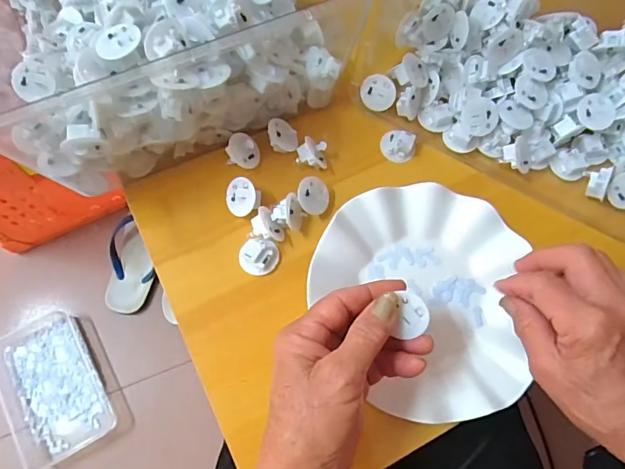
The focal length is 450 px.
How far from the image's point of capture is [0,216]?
2.478ft

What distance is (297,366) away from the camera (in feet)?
0.87

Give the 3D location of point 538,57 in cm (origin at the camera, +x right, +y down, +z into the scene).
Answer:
(19.9, -15.6, 39.8)

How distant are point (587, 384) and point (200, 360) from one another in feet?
0.87

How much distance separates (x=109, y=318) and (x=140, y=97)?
2.015ft

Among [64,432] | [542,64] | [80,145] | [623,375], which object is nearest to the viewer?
[623,375]

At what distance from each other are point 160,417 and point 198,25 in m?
0.69

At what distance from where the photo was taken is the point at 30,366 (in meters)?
0.80

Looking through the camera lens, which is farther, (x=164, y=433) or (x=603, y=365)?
(x=164, y=433)

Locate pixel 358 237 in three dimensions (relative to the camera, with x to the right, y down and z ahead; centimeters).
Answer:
(3.8, 0.3, 37.8)

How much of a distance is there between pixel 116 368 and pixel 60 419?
120 millimetres

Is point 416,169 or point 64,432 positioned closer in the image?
point 416,169

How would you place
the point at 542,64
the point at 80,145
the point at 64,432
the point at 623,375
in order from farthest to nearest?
the point at 64,432 > the point at 542,64 > the point at 80,145 > the point at 623,375

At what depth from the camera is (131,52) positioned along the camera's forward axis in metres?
0.32

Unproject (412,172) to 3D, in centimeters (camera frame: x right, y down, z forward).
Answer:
(9.4, -5.8, 42.2)

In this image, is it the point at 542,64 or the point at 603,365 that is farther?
the point at 542,64

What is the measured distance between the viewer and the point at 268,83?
353 mm

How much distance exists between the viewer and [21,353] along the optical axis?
2.648ft

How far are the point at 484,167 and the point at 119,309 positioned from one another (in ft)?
2.29

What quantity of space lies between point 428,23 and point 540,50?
10.2 cm

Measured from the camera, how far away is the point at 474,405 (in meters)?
0.33

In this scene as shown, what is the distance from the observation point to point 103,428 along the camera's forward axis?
783 mm

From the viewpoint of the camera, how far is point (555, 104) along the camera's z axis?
0.41 metres
